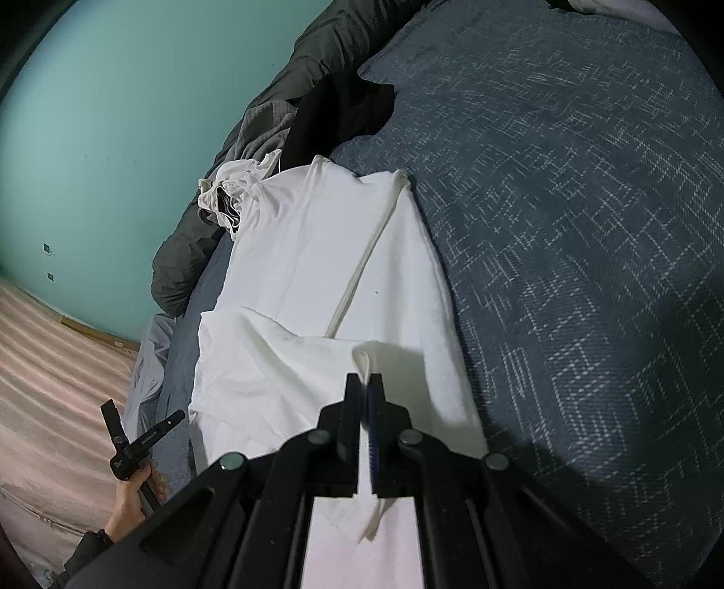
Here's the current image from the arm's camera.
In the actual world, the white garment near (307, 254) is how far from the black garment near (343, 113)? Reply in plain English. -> The 3D distance between the white garment near (307, 254) and the black garment near (343, 113) comes to 21.7 cm.
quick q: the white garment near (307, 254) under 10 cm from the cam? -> No
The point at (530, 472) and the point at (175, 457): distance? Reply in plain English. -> The segment joining the point at (530, 472) and the point at (175, 457) has a length of 76.2 cm.
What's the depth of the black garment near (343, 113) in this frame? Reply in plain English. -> In camera coordinates, the black garment near (343, 113) has a depth of 32.8 cm.
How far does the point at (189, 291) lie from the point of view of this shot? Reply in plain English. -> The picture puts the point at (189, 291) at a depth of 102.7 cm.
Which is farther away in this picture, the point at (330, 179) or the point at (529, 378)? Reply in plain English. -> Comparing the point at (529, 378) and the point at (330, 179), the more distant object is the point at (330, 179).
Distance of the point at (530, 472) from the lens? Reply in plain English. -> Looking through the camera, the point at (530, 472) is about 6.9 cm away.
